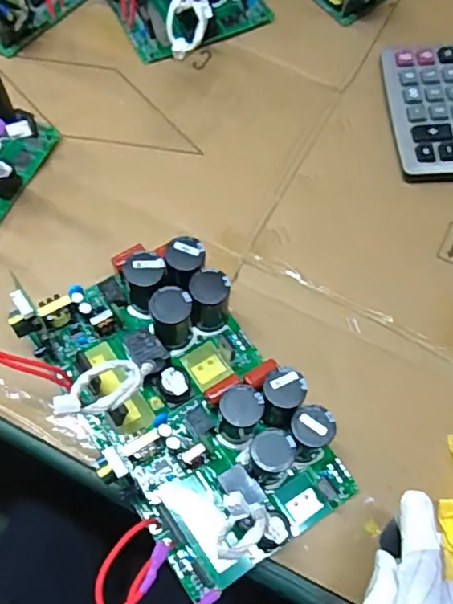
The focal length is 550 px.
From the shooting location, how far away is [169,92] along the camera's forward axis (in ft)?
1.80

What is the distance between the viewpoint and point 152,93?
1.797ft

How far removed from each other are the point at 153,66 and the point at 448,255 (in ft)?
1.06

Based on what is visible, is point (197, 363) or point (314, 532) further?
point (197, 363)

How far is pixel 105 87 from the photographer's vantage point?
550mm

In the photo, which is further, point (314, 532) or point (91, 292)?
point (91, 292)

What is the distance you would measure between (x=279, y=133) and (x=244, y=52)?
0.336 ft

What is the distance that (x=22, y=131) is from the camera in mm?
395

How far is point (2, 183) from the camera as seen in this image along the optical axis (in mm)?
473

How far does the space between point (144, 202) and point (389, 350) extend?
238mm

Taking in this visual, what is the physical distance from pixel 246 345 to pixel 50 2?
1.294 ft

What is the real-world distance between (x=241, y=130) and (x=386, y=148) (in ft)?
0.43

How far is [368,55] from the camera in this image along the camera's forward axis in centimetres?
57.8

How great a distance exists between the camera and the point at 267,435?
1.127 feet

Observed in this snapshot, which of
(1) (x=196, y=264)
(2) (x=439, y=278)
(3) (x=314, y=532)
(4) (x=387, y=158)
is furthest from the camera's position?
(4) (x=387, y=158)

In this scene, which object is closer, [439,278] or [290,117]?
[439,278]

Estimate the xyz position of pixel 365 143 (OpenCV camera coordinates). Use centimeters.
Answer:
(12.5, -13.5, 52.4)

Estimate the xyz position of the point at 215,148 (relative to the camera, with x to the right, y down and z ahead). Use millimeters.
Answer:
(-9, -131, 524)

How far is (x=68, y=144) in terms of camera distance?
0.51 m

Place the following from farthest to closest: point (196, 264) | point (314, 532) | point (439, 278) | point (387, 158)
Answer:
point (387, 158) > point (439, 278) > point (196, 264) > point (314, 532)

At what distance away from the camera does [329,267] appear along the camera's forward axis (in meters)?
0.46

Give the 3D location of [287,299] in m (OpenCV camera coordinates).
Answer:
(0.049, 0.001, 0.450)

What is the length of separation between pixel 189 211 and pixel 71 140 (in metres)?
0.13
